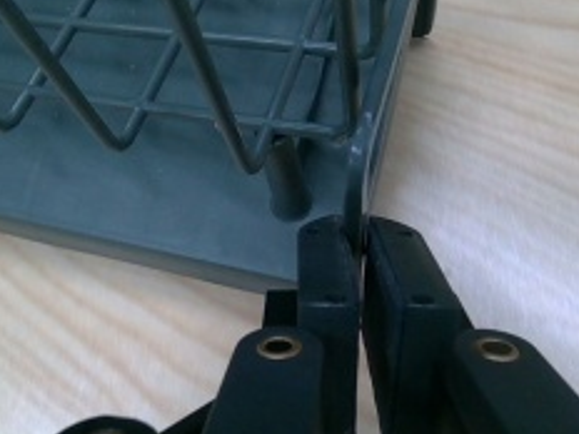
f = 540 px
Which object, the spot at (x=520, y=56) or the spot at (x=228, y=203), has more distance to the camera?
That would be the spot at (x=520, y=56).

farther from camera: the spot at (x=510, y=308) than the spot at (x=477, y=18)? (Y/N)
N

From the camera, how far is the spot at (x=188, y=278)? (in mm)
The depth is 147 mm.

